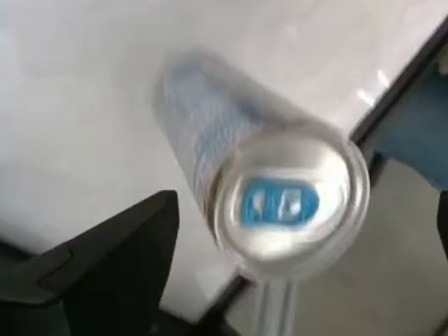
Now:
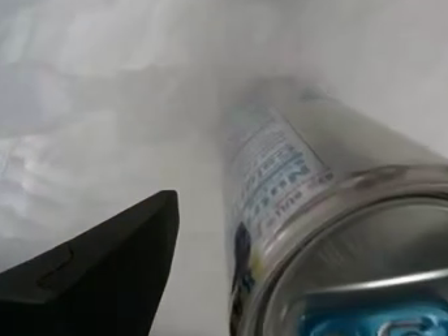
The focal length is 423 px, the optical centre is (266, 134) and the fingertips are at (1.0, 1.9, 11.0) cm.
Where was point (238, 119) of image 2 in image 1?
[189, 85]
